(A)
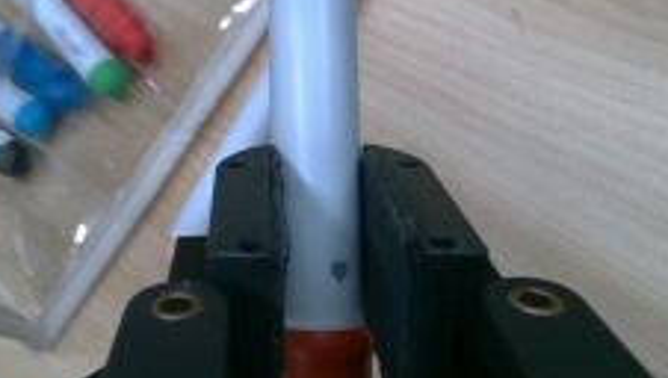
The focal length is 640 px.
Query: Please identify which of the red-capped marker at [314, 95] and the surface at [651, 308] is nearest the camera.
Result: the red-capped marker at [314, 95]
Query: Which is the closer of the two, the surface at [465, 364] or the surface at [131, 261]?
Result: the surface at [465, 364]
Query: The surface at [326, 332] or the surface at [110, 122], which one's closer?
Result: the surface at [326, 332]
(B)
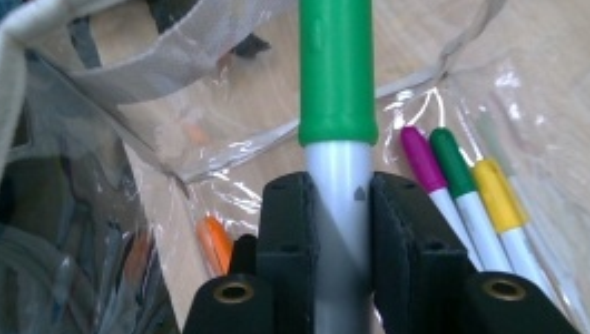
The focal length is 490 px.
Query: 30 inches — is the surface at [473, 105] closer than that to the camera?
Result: yep
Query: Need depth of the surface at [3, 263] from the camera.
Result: 13.4 inches
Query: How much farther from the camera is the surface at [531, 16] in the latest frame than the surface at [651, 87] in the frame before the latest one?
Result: 4.6 inches
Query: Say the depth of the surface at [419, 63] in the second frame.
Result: 13.3 inches
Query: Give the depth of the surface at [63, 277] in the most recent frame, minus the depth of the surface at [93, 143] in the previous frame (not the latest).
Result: 4.3 inches
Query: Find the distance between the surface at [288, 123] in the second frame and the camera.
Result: 13.0 inches
